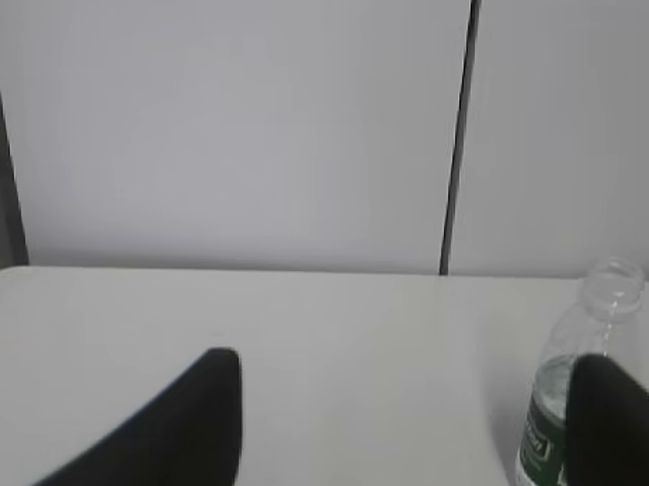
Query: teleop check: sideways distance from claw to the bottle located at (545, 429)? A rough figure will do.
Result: 8 cm right
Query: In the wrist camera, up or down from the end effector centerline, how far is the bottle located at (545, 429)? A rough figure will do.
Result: 19 cm down
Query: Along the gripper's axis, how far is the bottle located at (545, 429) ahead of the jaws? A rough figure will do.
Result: ~22 cm
